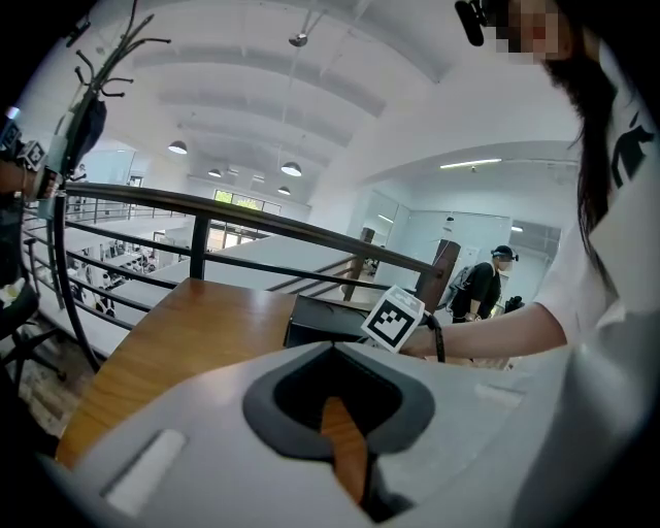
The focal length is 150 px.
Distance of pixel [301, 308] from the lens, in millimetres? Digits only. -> 394
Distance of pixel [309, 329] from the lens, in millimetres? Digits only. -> 331
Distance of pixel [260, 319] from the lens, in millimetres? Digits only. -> 405
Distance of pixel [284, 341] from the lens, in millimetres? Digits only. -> 344
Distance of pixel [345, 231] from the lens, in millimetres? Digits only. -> 3270
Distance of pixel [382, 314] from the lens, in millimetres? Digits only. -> 212
